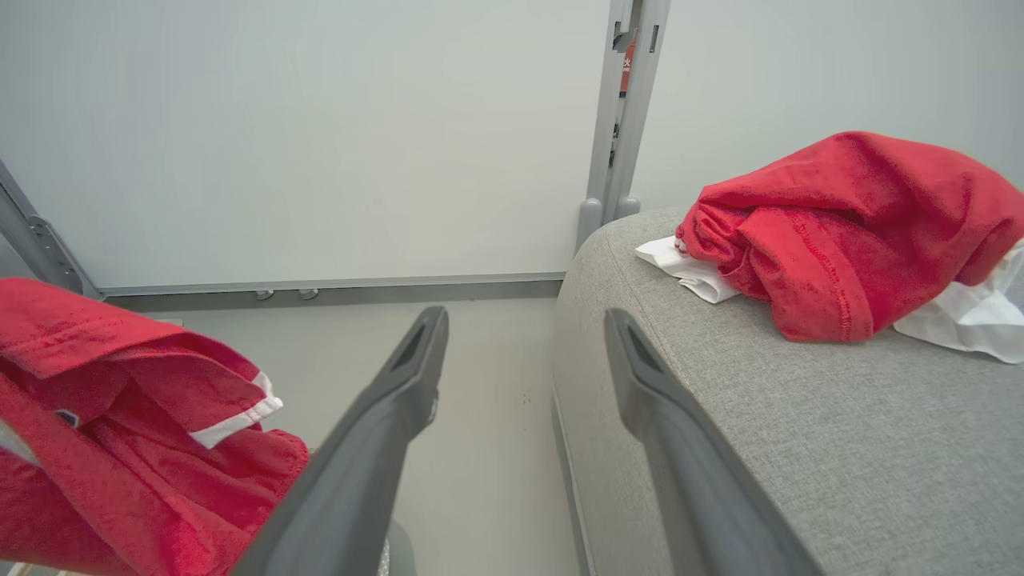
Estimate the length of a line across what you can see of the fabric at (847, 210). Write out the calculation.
True size: about 12.7 cm
Endpoints: (820, 142), (892, 321)
Apparent size = sqrt((892 - 820)^2 + (321 - 142)^2) = 193 px
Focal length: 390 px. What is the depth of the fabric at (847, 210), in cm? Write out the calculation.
Distance = focal length * true size / apparent size = 390 * 12.7 / 193 = 25.7 cm
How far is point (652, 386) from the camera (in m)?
0.08
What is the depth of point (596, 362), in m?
0.36
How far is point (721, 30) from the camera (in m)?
0.57
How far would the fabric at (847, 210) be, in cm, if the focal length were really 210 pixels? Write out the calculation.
Distance = focal length * true size / apparent size = 210 * 12.7 / 193 = 13.8 cm
